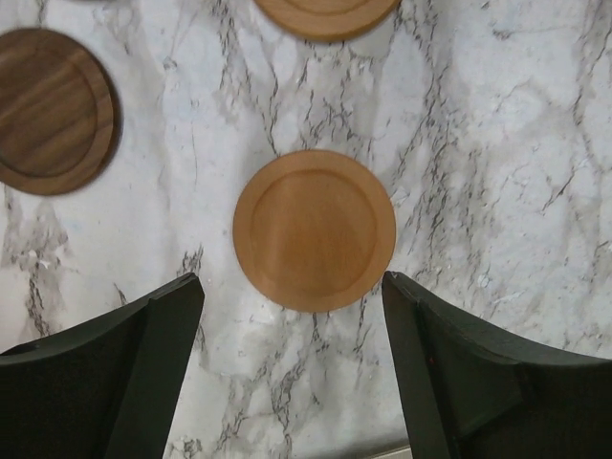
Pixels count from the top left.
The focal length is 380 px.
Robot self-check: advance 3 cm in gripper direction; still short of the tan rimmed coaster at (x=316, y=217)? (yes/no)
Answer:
Yes
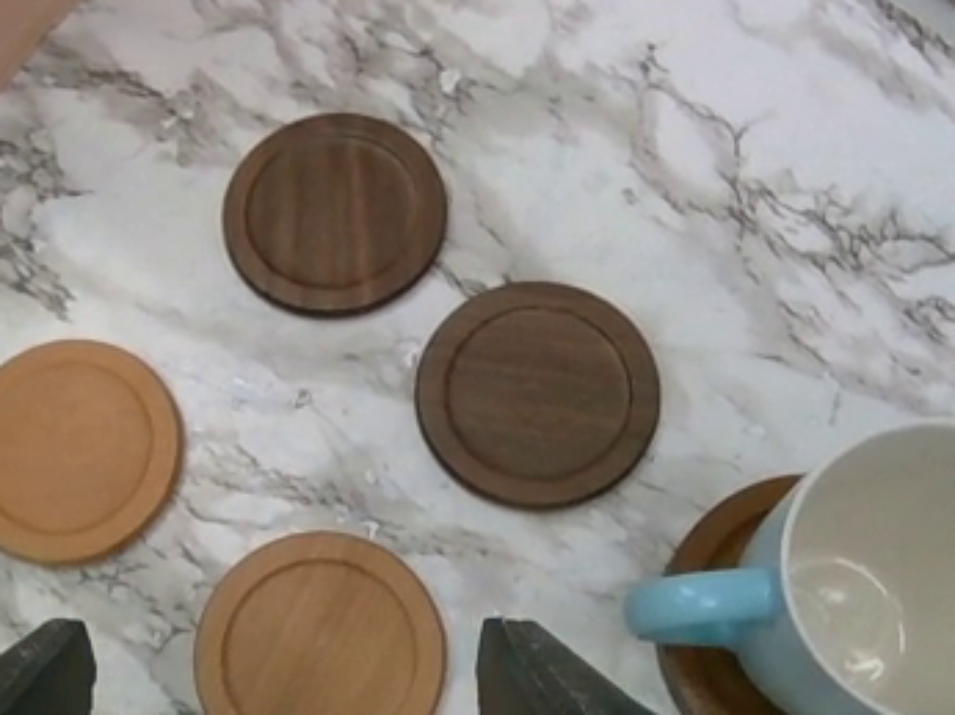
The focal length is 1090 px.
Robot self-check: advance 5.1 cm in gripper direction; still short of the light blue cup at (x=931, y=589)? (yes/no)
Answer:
Yes
